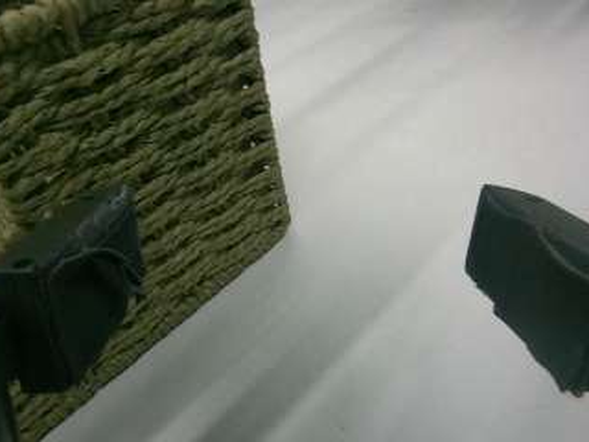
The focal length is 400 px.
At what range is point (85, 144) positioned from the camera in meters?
0.106

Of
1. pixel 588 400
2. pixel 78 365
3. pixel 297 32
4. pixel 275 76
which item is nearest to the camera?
pixel 78 365

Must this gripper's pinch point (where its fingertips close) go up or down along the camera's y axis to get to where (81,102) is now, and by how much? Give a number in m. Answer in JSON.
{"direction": "up", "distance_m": 0.026}

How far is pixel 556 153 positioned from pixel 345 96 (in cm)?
13.0

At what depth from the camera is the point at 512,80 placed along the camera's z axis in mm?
263

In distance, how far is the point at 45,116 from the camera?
0.094 meters

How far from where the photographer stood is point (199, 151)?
13.4cm

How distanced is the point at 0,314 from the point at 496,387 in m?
0.143

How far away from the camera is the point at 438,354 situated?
146 millimetres

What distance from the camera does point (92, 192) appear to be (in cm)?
9.0

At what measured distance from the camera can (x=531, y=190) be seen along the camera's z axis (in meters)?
0.196

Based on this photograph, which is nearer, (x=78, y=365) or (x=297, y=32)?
(x=78, y=365)

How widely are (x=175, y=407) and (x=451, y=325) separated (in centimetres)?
10.7

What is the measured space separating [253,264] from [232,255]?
0.017 meters

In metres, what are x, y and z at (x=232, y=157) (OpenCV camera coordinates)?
(-0.023, -0.023, 0.146)

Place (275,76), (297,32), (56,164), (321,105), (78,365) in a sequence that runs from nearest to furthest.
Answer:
(78,365) < (56,164) < (321,105) < (275,76) < (297,32)

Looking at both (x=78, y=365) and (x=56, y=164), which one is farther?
(x=56, y=164)

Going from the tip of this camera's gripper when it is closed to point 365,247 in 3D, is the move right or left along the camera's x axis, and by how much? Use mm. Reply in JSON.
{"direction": "right", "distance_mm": 32}

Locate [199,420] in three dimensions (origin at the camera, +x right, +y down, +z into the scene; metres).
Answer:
(-0.033, 0.070, 0.137)

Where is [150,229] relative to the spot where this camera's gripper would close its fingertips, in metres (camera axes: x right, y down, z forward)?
(-0.049, 0.007, 0.026)

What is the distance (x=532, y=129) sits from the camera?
0.226 meters

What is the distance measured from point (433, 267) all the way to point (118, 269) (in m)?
0.132

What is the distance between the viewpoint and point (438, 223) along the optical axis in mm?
188

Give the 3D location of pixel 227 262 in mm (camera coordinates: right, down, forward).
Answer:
(-28, 17, 168)

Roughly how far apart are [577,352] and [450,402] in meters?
0.075

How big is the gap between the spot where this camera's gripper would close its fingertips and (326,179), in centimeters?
11.2

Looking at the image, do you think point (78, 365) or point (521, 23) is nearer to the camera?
point (78, 365)
